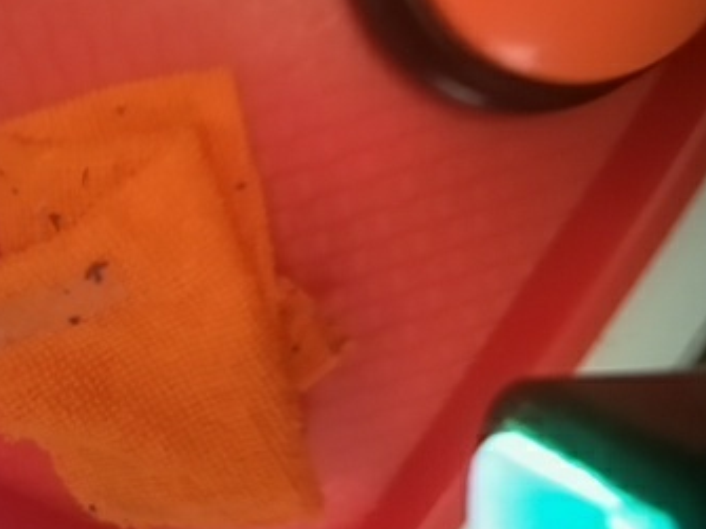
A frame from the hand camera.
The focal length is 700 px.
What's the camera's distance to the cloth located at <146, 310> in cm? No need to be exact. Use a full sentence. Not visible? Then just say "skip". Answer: The camera sees the cloth located at <146, 310> at a depth of 14 cm.
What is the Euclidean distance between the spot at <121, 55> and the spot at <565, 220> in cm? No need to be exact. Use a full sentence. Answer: The actual distance between the spot at <121, 55> and the spot at <565, 220> is close to 12 cm.
